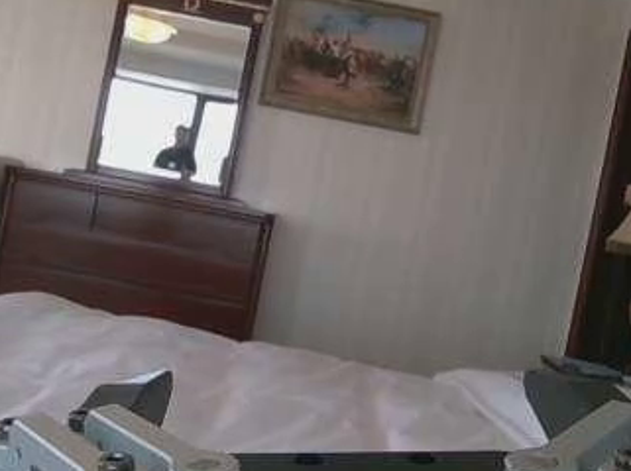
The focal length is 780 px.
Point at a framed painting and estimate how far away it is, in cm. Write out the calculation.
Location: (350, 59)
Opposite edges: (270, 42), (428, 73)
Span in the image = √((428 - 270)² + (73 - 42)²) = 161 px
Physical span ≈ 77.8 cm
Depth = focal length × physical span / span in the image = 780 × 77.8 / 161 = 376.9 cm
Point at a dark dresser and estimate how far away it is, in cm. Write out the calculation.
Location: (128, 248)
Opposite edges: (0, 225), (263, 274)
Span in the image = √((263 - 0)² + (274 - 225)²) = 268 px
Physical span ≈ 111.7 cm
Depth = focal length × physical span / span in the image = 780 × 111.7 / 268 = 325.1 cm
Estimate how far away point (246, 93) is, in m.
3.694
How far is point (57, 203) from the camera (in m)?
3.241
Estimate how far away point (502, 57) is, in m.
3.781
